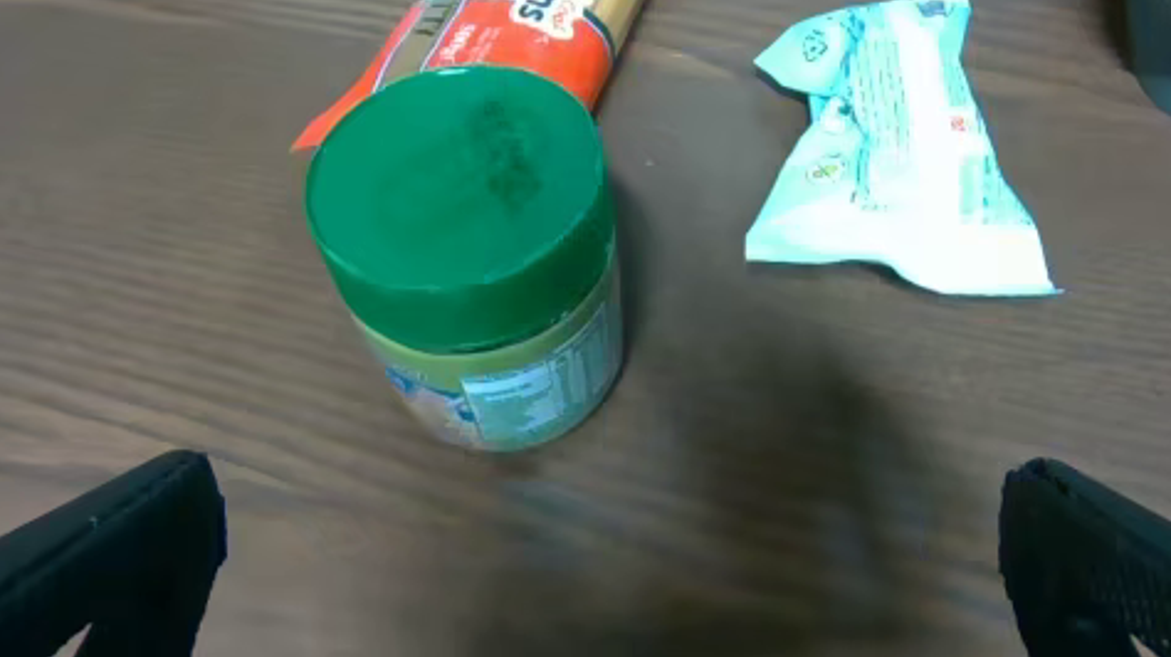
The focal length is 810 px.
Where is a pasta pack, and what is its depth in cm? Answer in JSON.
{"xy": [529, 3], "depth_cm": 28.5}
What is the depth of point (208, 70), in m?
0.328
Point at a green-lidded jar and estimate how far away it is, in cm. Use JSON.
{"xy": [458, 181], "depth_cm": 17.1}
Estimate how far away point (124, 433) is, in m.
0.228
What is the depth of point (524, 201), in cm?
16.7
